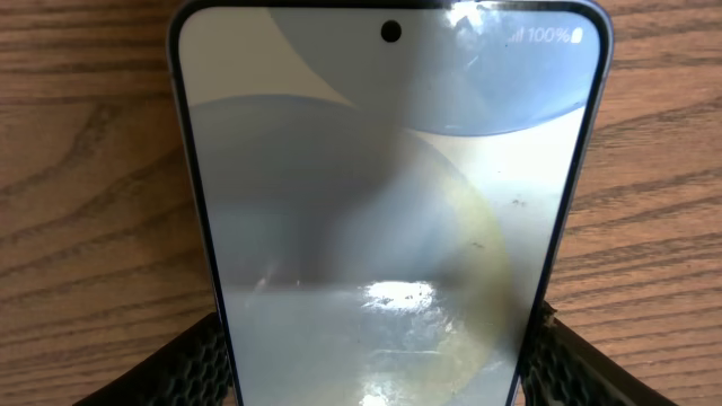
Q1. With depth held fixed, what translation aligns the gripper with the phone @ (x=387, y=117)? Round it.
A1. right: 1 cm, then up: 6 cm

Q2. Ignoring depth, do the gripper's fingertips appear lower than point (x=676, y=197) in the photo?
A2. yes

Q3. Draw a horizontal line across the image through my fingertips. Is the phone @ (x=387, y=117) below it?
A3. no

